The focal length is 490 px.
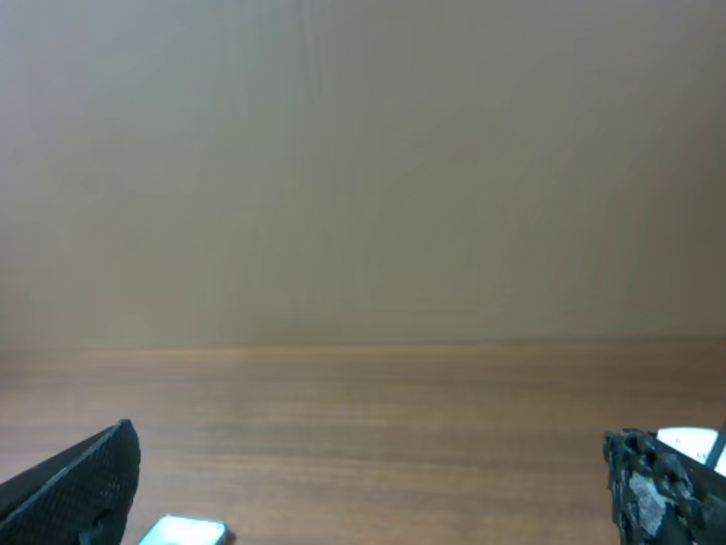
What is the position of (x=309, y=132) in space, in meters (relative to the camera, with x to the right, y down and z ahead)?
(-0.067, -0.175, 0.616)

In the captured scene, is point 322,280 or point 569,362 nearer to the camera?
point 569,362

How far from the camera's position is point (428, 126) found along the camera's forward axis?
0.580 m

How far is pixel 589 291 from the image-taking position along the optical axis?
60.5cm

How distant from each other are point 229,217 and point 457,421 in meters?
0.407

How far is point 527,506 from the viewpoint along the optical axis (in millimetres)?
384

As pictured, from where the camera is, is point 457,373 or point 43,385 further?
point 43,385

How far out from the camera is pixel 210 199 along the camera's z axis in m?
0.681

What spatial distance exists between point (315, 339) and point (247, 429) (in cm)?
20.0

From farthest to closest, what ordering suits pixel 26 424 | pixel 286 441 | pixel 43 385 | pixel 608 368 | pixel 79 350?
pixel 79 350
pixel 43 385
pixel 26 424
pixel 608 368
pixel 286 441

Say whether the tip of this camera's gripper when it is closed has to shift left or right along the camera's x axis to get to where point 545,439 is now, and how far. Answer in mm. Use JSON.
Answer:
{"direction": "right", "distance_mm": 169}

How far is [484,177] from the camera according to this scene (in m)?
0.586

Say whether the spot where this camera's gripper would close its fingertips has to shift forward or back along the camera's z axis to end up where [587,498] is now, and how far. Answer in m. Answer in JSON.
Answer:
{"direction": "forward", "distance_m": 0.286}

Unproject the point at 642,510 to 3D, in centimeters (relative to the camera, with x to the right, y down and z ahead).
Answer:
(4.9, 4.1, 8.3)

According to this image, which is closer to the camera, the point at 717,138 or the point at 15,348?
the point at 717,138

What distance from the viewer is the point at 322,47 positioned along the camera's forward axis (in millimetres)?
574

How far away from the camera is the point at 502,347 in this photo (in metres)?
0.633

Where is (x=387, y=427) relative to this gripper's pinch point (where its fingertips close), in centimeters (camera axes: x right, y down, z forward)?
(2.4, 12.6, 41.4)

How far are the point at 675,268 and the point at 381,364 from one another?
14.79 inches

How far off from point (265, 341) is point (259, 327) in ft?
0.077

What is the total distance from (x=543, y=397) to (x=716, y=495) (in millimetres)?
484

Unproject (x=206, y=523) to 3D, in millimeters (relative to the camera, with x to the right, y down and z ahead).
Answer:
(-130, 208, 409)

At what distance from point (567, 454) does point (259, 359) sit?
0.432m

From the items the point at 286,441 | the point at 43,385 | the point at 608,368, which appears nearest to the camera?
the point at 286,441

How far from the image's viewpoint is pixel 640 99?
1.702 feet

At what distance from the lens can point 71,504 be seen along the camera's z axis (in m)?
0.075

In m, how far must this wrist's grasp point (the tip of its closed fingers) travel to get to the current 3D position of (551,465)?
0.388
